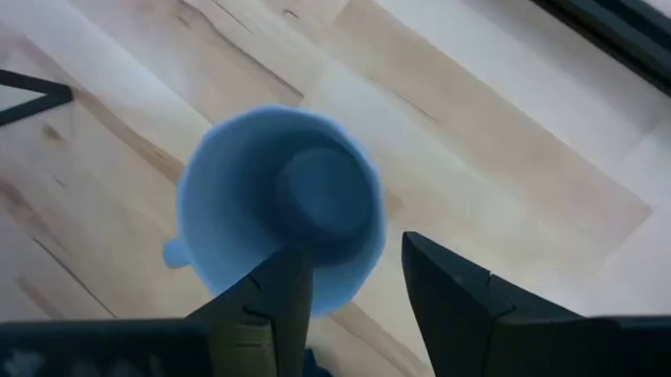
**Question:** Up or down, in the image from the gripper's camera, to point the fingers at the handle located at (175, 260)? Tell me briefly.
**Answer:** Down, toward the handle located at (175, 260).

**Question:** How far from the tips of my gripper is the periwinkle-blue cup located at (280, 187)? Use cm. A rough figure will do. Tell me briefly.
**Answer:** That's about 12cm.

**Question:** Is the handle located at (175, 260) sitting left or right of the fingertips? Tell me briefly.
**Answer:** Left, judging by the image.

**Question:** In gripper-forward terms, how far away is the handle located at (175, 260) from the tips? Use cm. A rough figure will do. Tell me briefly.
**Answer:** About 12cm along the axis.

